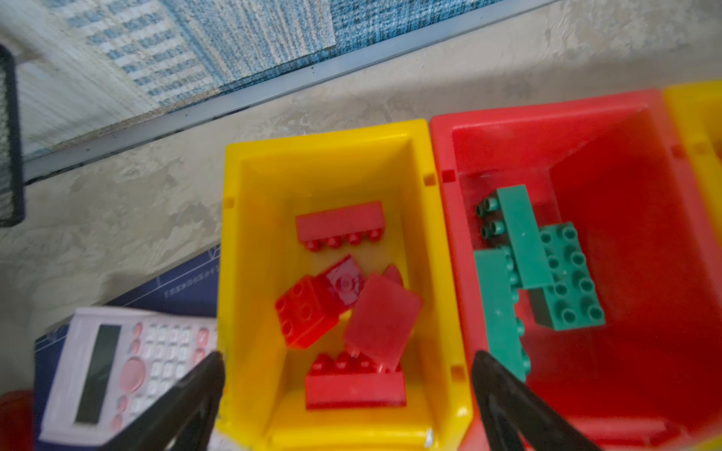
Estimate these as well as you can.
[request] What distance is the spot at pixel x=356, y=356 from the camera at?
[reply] about 17.1 centimetres
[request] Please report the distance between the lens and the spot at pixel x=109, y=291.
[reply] about 22.3 centimetres
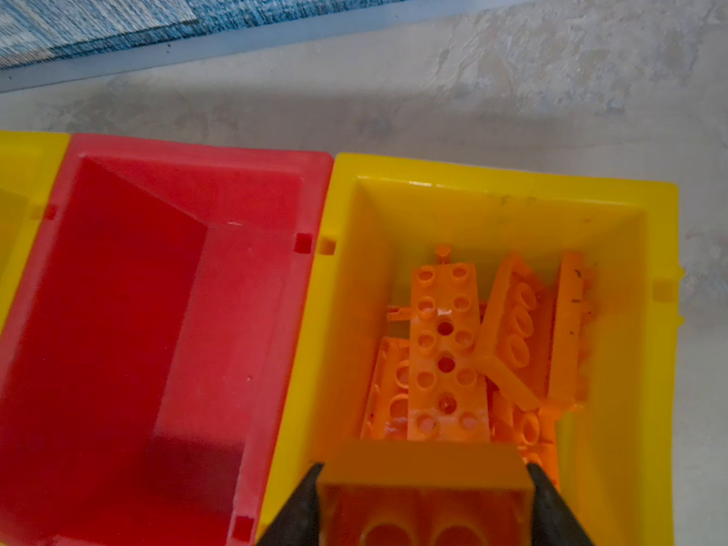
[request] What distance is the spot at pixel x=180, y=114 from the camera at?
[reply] about 27.9 centimetres
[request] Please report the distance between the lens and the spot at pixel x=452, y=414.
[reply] about 14.0 centimetres
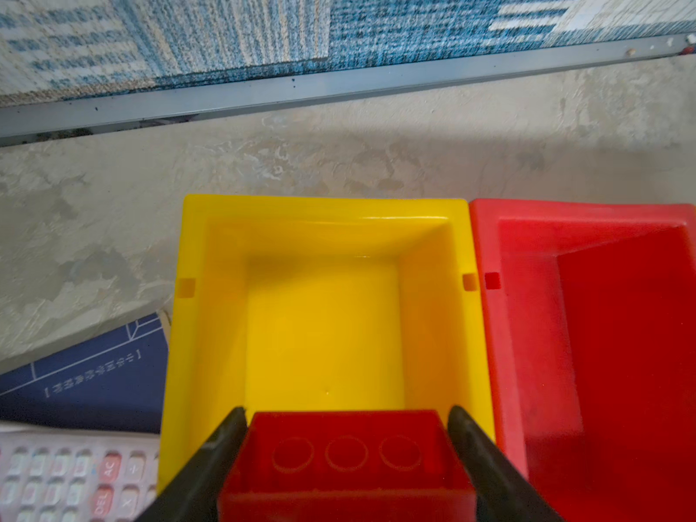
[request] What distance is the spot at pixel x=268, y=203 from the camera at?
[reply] about 11.8 centimetres
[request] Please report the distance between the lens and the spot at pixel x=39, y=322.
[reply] about 16.8 centimetres
